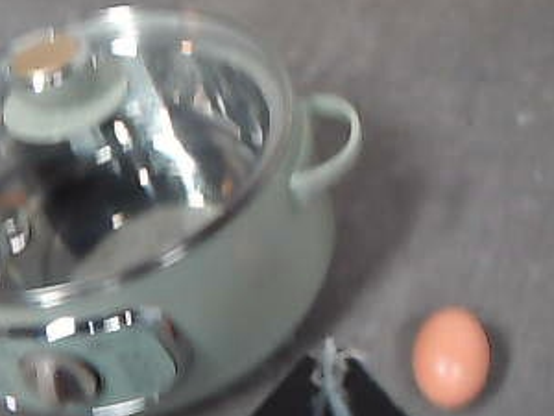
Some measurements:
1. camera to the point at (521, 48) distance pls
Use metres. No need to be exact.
About 0.65 m from the camera.
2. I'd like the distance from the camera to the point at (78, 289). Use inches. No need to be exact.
16 in from the camera.
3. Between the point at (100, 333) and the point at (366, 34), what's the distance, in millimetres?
The distance is about 402 mm.
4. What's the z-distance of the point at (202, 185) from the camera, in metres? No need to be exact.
About 0.58 m from the camera.
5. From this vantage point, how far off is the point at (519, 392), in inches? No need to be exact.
The point at (519, 392) sits about 18 in away.
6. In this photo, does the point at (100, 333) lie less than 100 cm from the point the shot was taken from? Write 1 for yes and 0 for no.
1
